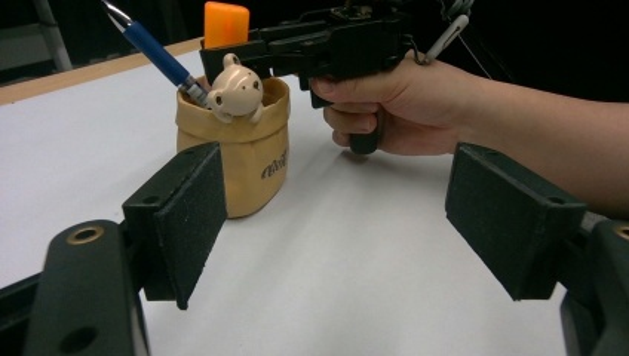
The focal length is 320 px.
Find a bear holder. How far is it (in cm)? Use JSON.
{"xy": [244, 123], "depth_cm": 18.7}
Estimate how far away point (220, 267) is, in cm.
19.3
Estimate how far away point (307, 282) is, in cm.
19.1
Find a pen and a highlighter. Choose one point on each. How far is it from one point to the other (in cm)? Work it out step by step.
Pen: at (134, 31), depth ≈ 17.0 cm
Highlighter: at (226, 37), depth ≈ 19.8 cm
Gap in the image plane ≈ 4.2 cm
Depth gap = 19.8 - 17.0 = 2.8 cm
Total distance = √(gap in the image plane² + depth gap²) = √(4.2² + 2.8²) = 5.0 cm
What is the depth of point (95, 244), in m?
0.066
